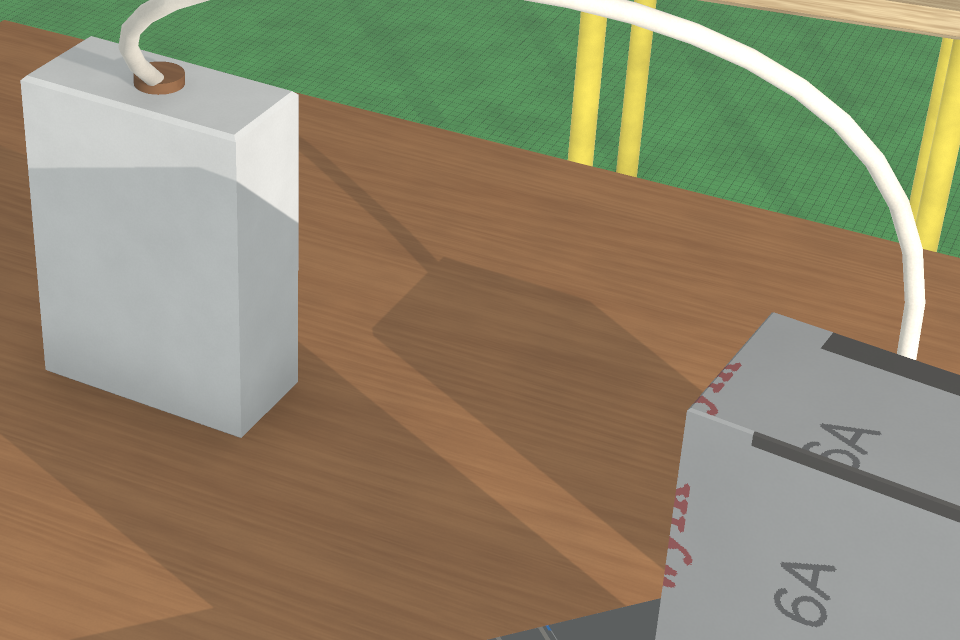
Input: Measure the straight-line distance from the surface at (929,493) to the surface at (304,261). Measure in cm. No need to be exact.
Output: 54
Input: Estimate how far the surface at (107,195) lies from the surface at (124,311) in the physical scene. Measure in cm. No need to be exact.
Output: 6
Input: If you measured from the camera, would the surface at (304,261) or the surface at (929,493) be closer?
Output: surface at (929,493)
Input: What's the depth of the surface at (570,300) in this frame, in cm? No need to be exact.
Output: 97
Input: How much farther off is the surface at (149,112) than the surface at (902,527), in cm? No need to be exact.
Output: 29
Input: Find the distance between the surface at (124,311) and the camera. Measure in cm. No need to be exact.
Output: 85
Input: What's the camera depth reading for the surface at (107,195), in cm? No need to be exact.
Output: 82
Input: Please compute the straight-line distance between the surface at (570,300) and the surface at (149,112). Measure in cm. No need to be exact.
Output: 27
